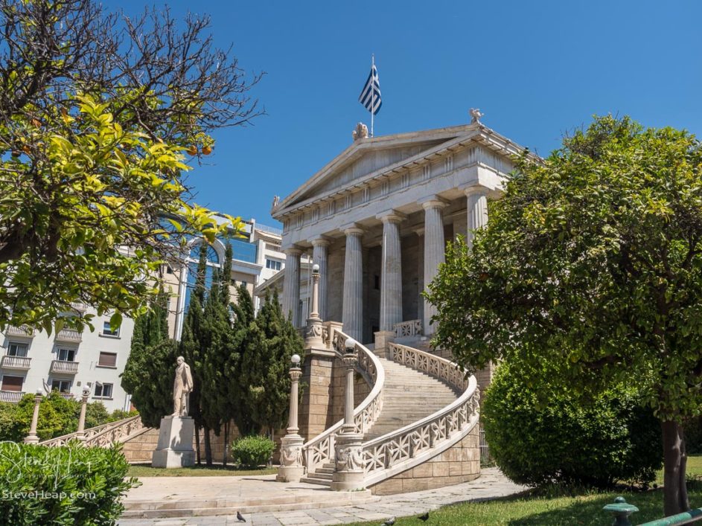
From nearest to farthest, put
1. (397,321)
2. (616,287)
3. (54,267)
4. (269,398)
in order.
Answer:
1. (54,267)
2. (616,287)
3. (269,398)
4. (397,321)

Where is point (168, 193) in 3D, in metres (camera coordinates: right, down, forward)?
(-1.80, -0.68, 5.83)

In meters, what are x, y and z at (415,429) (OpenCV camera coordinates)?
(1.63, 4.20, 14.95)

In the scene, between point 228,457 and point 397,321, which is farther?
point 397,321

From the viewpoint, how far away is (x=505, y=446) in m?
12.0

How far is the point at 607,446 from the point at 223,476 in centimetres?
1079

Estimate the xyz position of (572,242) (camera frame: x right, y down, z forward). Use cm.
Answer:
(290, -26, 779)

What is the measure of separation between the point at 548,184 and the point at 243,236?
14.9 feet

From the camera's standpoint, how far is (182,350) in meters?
22.9

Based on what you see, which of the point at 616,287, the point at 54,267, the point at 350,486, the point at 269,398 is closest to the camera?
the point at 54,267

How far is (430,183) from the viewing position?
103ft

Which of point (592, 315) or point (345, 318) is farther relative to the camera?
point (345, 318)

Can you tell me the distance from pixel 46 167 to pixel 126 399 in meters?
47.7

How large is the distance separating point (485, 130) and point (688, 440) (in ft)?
52.6

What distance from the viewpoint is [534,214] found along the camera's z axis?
813cm

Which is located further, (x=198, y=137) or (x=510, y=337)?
(x=510, y=337)

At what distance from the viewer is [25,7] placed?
5.93m

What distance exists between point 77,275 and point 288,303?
105ft

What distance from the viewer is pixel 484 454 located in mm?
17961

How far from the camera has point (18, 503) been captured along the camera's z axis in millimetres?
4682

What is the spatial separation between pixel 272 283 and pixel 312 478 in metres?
35.5

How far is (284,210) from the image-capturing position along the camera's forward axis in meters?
39.9

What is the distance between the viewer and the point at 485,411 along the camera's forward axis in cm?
1276
